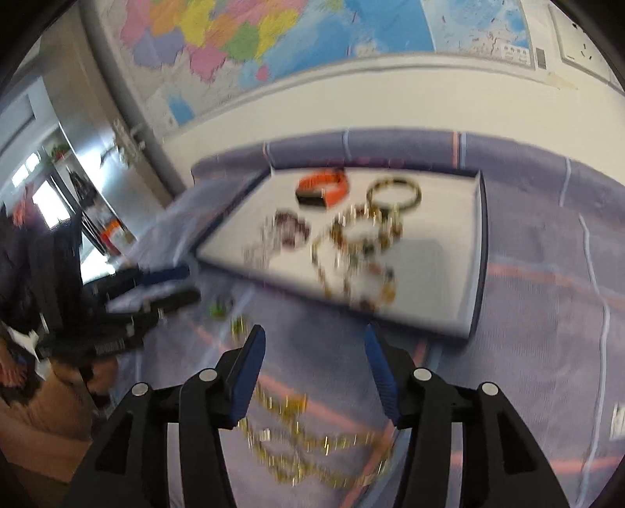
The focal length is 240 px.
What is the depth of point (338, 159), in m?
0.35
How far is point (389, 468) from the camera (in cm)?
9.9
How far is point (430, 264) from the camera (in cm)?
18.1
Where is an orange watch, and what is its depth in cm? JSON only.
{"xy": [311, 193], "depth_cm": 26.0}
